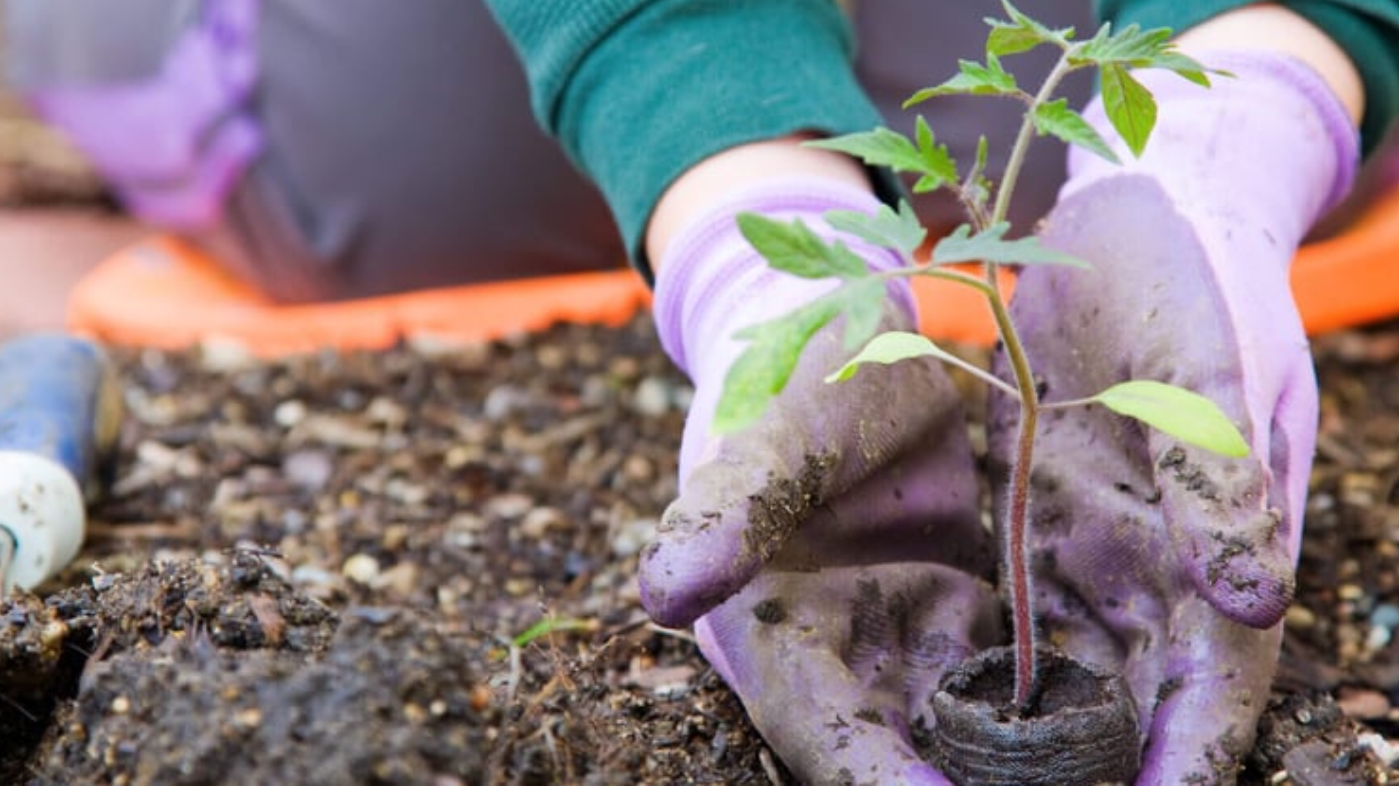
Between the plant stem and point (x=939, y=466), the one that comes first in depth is the plant stem.
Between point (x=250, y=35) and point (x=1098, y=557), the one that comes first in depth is point (x=1098, y=557).
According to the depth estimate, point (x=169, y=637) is 56.7 cm from the camera.
